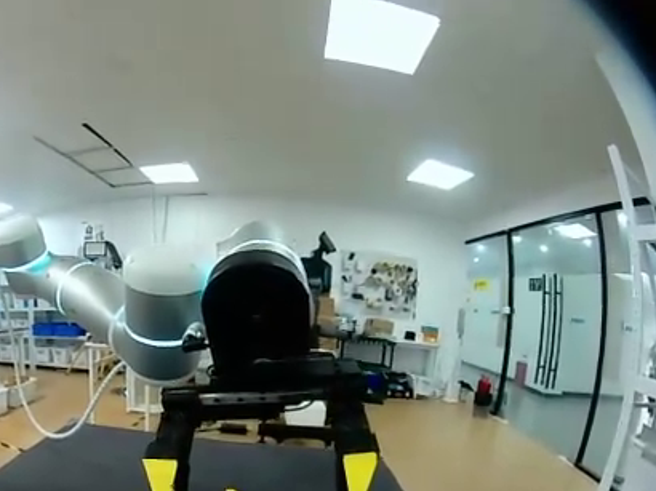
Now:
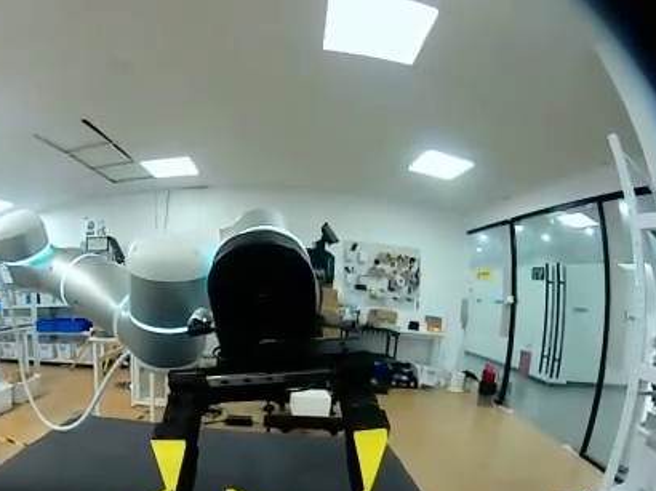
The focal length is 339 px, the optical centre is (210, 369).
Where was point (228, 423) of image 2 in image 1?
[222, 431]
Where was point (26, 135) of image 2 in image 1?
[27, 137]
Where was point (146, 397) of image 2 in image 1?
[141, 403]
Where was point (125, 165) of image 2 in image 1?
[124, 170]
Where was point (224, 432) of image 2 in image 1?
[218, 443]
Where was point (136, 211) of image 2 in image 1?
[135, 216]
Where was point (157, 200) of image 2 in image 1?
[156, 206]
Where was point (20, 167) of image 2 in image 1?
[20, 169]
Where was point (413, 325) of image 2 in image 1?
[409, 335]
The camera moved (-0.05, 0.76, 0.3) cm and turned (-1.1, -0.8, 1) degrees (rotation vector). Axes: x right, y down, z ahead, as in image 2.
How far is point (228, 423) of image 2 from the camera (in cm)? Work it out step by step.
Same point in image 1: (222, 431)
Lens distortion: small
Corrected for the turn = (222, 431) rotated by (1.1, 0.8, -1) degrees = (228, 424)
Parallax in y = 424 - 423 = 1 px, too small to triangulate
Depth by eye ≈ 264.8 cm
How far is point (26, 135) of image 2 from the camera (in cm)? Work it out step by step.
Same point in image 1: (27, 137)
Lens distortion: too large to triangulate
Depth by eye ≈ 210.2 cm
